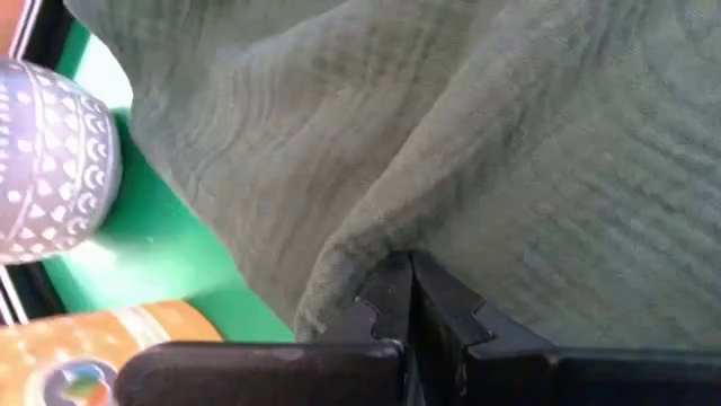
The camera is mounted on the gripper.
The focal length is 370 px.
Which is further off, pixel x=336, y=52 or pixel x=637, y=55? Answer in a sentence. Answer: Pixel x=336, y=52 is further away.
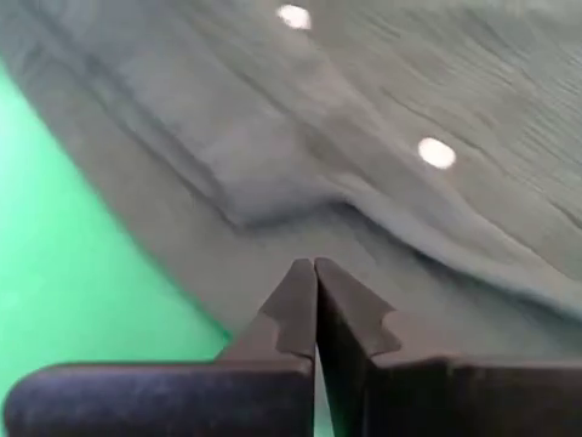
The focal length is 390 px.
Which is further off, pixel x=169, y=233 or pixel x=515, y=219? Answer in a sentence. Answer: Pixel x=515, y=219 is further away.
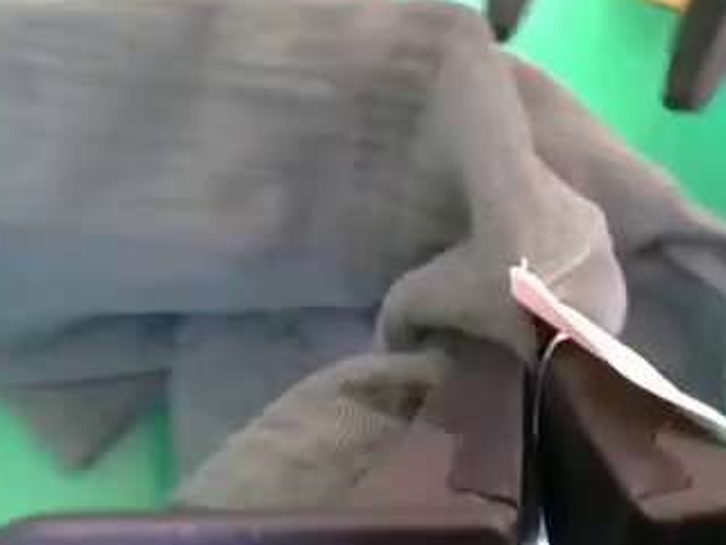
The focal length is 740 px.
Which is further off, pixel x=593, y=362 or pixel x=262, y=182? Answer in a sentence. Answer: Pixel x=262, y=182 is further away.
